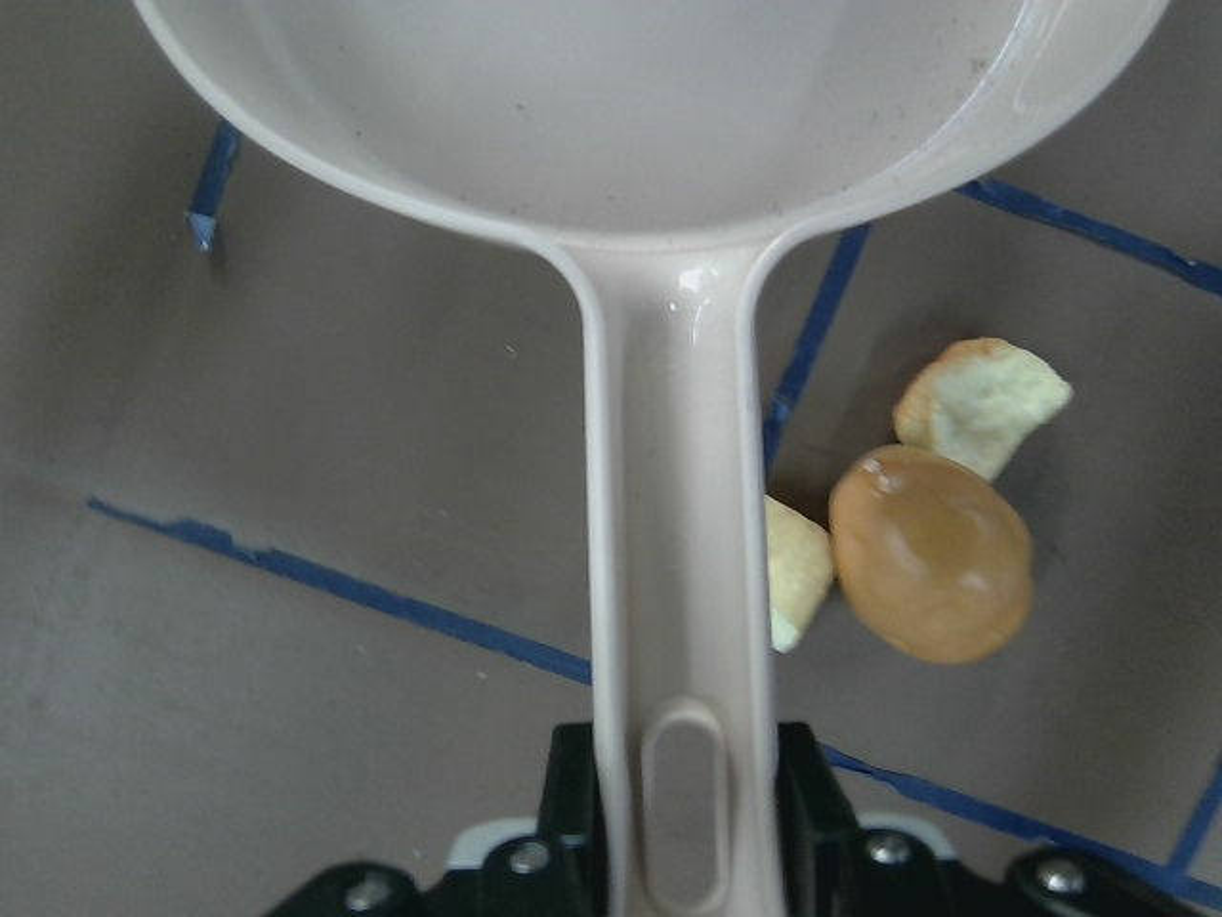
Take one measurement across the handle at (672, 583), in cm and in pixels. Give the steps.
Actual size: about 2.8 cm
Endpoints: (592, 586), (763, 580)
Size in the image = sqrt((763 - 592)^2 + (586 - 580)^2) = 171 px
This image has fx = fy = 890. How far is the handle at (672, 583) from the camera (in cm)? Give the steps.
Depth = focal length * actual size / size in the image = 890 * 2.8 / 171 = 14.6 cm
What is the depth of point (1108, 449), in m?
0.40
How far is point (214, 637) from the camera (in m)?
0.42
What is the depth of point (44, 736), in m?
0.43
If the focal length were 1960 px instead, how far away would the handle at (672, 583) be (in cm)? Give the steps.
Depth = focal length * actual size / size in the image = 1960 * 2.8 / 171 = 32.1 cm
